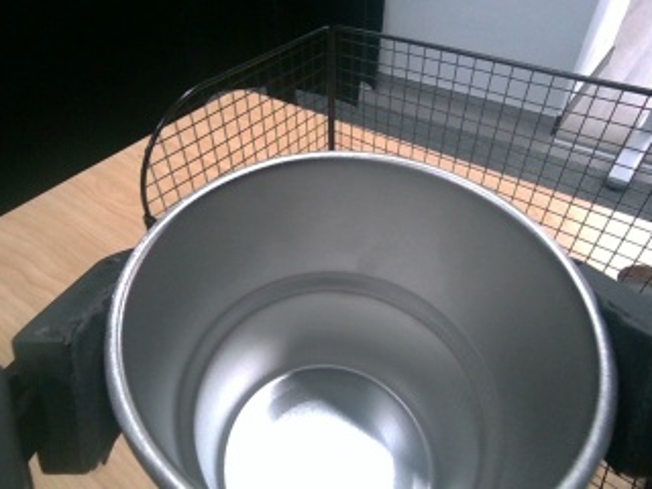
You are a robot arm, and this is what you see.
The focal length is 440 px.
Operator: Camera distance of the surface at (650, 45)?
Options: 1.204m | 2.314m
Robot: 2.314m
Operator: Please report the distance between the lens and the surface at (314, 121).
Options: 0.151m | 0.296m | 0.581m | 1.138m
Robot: 0.581m
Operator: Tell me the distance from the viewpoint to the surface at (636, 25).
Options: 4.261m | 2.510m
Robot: 2.510m
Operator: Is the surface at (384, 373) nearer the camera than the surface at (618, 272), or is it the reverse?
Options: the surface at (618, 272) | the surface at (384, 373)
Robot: the surface at (384, 373)
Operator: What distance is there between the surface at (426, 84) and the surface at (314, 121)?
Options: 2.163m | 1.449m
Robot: 1.449m
